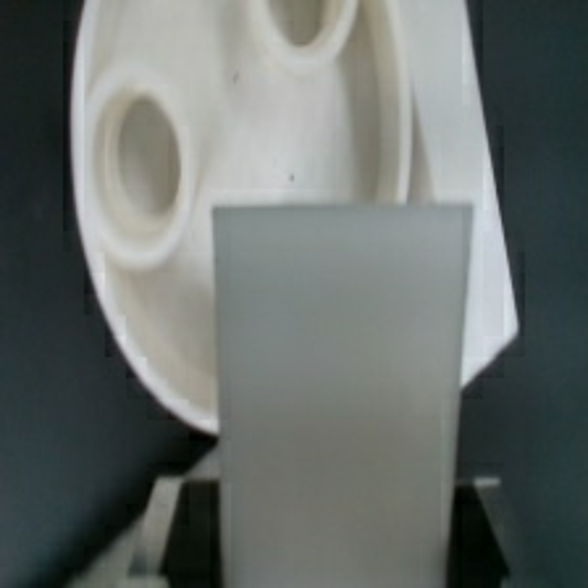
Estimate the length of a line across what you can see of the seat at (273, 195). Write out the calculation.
Real span ~ 13.1 cm
Edges: (79, 228), (488, 160)
Apparent span = sqrt((488 - 79)**2 + (228 - 160)**2) = 415 px
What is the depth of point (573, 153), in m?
0.176
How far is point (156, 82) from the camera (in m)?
0.136
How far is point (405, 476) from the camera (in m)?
0.071
